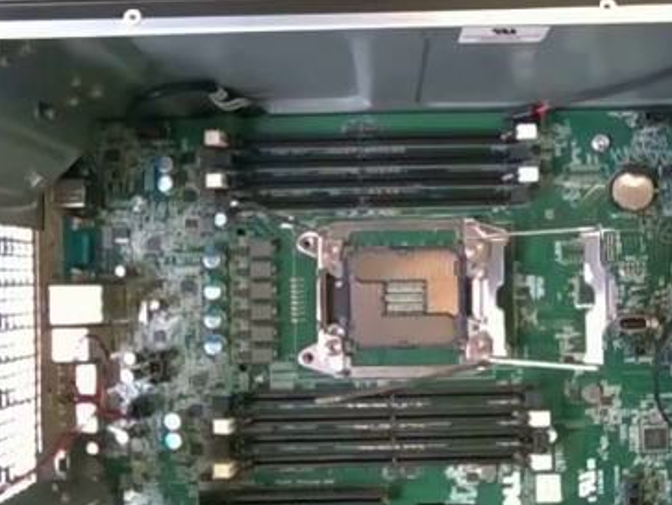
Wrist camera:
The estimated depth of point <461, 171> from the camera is 14.0 inches.
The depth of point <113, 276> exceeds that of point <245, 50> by 3.6 inches.
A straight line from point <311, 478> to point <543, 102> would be 8.4 inches long.
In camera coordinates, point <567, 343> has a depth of 13.8 inches.
